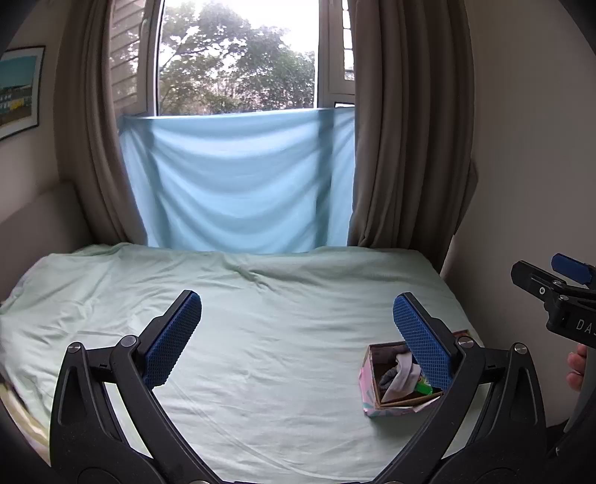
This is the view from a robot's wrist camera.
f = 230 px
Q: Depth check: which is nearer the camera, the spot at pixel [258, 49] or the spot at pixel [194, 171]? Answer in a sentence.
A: The spot at pixel [258, 49] is in front.
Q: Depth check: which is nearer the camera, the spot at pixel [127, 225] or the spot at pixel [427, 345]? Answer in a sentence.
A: The spot at pixel [427, 345] is in front.
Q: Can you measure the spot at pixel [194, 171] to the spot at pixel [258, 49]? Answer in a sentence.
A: The distance is about 70.5 cm.
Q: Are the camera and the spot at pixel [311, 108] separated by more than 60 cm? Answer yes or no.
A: yes
